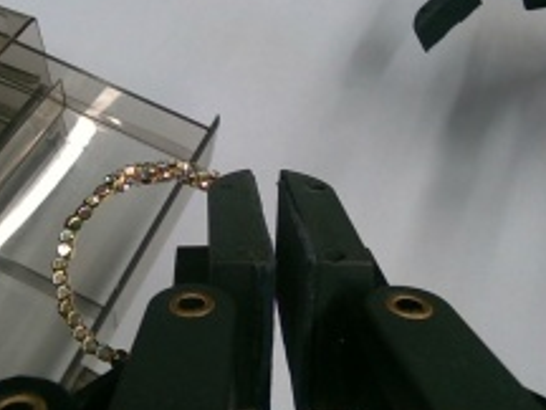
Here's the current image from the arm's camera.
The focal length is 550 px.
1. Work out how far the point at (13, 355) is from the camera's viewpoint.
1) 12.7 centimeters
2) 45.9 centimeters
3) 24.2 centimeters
3
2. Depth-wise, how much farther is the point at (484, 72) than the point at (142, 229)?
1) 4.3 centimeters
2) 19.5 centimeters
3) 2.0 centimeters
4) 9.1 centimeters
4
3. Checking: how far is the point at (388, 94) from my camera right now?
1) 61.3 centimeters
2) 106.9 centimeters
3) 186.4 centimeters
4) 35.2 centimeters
4
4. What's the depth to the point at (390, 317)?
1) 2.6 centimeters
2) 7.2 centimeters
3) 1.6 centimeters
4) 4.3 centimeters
2
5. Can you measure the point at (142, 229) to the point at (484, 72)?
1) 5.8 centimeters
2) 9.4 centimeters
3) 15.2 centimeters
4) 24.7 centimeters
4
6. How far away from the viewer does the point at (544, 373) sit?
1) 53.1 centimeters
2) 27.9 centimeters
2
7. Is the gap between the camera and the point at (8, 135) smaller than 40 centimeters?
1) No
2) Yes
2
